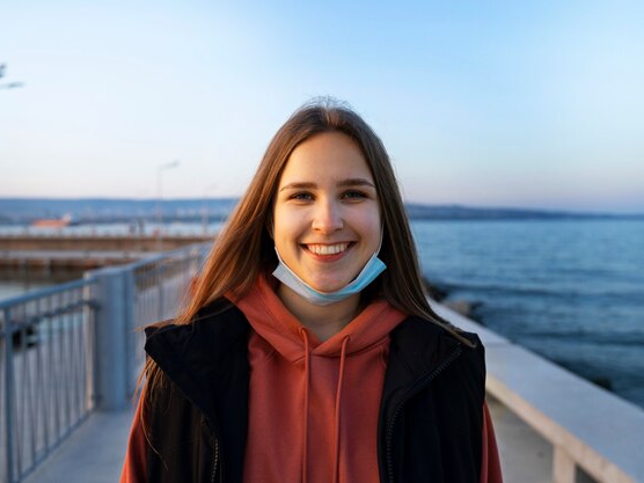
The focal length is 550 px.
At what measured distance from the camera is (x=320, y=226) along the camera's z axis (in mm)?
1457

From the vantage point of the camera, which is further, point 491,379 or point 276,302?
point 491,379

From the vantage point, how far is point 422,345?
4.91ft

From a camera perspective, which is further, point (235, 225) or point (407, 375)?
point (235, 225)

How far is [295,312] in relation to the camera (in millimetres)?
1657

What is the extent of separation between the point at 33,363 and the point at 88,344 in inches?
94.0

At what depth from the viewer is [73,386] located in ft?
17.3

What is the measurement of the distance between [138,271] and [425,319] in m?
6.34

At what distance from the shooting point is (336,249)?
1.51m

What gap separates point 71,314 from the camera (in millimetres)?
4685

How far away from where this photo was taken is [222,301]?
1.60 metres

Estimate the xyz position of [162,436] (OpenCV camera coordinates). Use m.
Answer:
(-0.40, 0.49, 1.40)

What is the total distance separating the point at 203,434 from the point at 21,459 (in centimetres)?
343

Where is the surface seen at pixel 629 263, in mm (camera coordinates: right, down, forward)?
(34467, 2463, 61143)

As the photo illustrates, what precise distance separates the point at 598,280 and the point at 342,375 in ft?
167

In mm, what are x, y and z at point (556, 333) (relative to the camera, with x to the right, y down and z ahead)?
(10230, 3989, 23846)

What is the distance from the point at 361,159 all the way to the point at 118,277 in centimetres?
414

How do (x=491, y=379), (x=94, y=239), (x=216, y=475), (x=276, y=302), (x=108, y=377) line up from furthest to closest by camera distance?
(x=94, y=239)
(x=108, y=377)
(x=491, y=379)
(x=276, y=302)
(x=216, y=475)

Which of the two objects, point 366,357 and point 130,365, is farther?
point 130,365

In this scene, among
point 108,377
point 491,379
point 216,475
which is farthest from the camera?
point 108,377

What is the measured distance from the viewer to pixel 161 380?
1.42 m

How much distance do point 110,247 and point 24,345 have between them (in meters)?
58.0

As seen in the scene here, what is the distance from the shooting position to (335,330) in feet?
5.39
